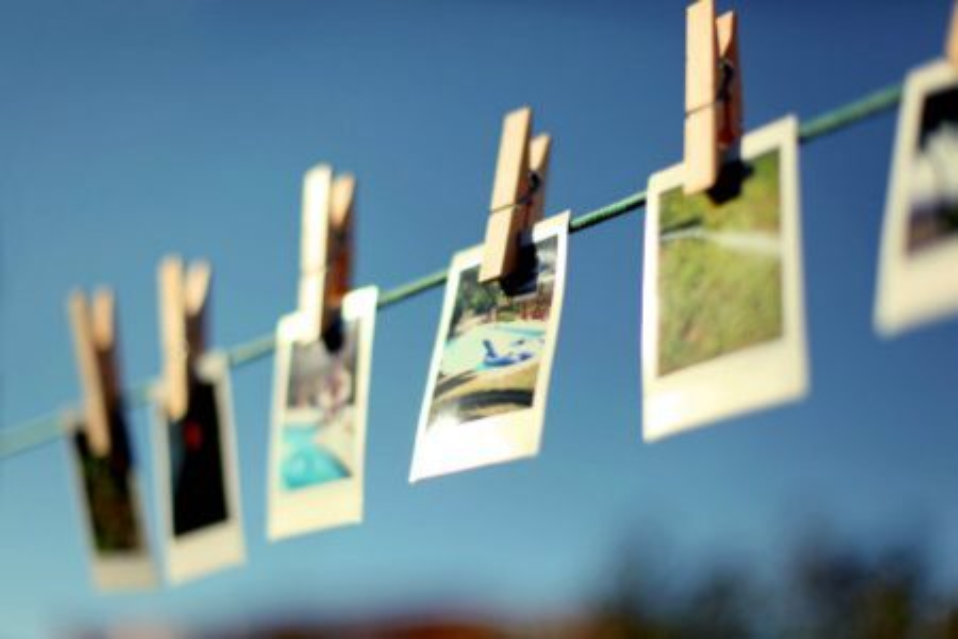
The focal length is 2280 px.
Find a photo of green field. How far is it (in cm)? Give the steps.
Pixel: (720, 269)
Opposite edges: (690, 365), (754, 158)
Span in pixels = √((754 − 690)² + (365 − 158)²) = 217 px
Actual span ≈ 6.7 cm
Depth = focal length × actual span ÷ span in pixels = 2280 × 6.7 ÷ 217 = 70.4 cm
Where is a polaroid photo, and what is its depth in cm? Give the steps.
Pixel: (724, 292)
Opposite edges: (699, 424), (758, 130)
Span in pixels = √((758 − 699)² + (424 − 130)²) = 300 px
Actual span ≈ 9.2 cm
Depth = focal length × actual span ÷ span in pixels = 2280 × 9.2 ÷ 300 = 69.9 cm
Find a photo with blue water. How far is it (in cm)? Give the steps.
Pixel: (497, 339)
Opposite edges: (456, 422), (550, 237)
Span in pixels = √((550 − 456)² + (422 − 237)²) = 208 px
Actual span ≈ 7.2 cm
Depth = focal length × actual span ÷ span in pixels = 2280 × 7.2 ÷ 208 = 78.9 cm
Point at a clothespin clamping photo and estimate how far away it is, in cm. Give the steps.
Pixel: (326, 250)
Opposite edges: (326, 343), (328, 167)
Span in pixels = √((328 − 326)² + (343 − 167)²) = 176 px
Actual span ≈ 7.0 cm
Depth = focal length × actual span ÷ span in pixels = 2280 × 7.0 ÷ 176 = 90.7 cm
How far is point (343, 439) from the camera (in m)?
0.87
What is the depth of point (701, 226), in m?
0.72
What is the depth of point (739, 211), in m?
0.70
